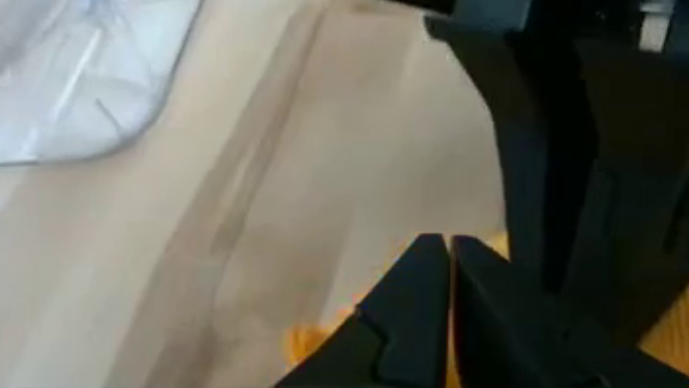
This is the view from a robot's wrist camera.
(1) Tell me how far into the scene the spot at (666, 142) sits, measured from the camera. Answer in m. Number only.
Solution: 0.098
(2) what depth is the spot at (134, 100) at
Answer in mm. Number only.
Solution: 257
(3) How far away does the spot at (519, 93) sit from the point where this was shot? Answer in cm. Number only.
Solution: 12.0
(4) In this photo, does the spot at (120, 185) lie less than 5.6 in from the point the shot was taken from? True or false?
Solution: False
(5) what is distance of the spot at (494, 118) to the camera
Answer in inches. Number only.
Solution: 5.2
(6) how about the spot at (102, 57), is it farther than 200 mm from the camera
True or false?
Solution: True
